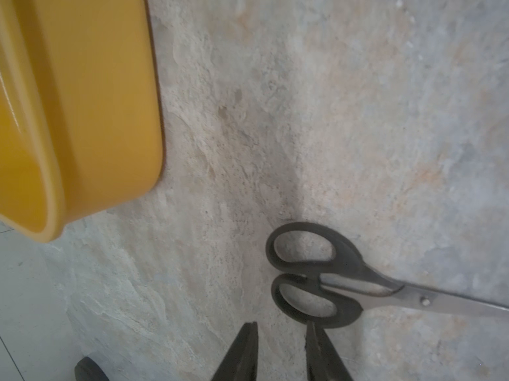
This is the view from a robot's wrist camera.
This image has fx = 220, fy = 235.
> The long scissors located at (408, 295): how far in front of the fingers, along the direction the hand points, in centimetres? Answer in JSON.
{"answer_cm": 1.0}
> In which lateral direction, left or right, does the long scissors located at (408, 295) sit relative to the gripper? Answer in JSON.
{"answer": "right"}
